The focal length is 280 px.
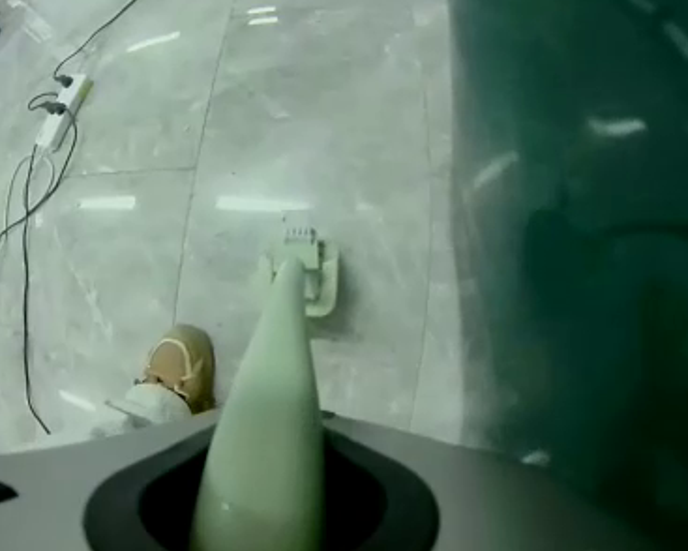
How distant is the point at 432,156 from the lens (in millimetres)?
445

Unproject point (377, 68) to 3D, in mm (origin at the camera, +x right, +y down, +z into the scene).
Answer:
(79, -372, 458)

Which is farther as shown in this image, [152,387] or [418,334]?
[418,334]

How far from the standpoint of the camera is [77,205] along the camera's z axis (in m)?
0.43

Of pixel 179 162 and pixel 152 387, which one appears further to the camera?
pixel 179 162

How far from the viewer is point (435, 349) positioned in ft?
1.39

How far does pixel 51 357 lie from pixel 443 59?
102.7 cm

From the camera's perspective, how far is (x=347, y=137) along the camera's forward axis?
44.6 cm

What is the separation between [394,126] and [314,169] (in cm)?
15.4

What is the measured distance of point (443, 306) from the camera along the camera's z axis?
42.7 cm

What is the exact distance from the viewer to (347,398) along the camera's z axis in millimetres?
415

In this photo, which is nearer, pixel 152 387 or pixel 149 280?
pixel 152 387

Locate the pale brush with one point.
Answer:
[269,392]

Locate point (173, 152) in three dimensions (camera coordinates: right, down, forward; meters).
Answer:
(-0.313, -0.237, 0.444)

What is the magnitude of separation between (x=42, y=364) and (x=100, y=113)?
0.63 meters

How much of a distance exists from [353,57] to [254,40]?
216 mm

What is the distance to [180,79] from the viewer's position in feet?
1.50

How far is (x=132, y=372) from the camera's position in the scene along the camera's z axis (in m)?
0.41
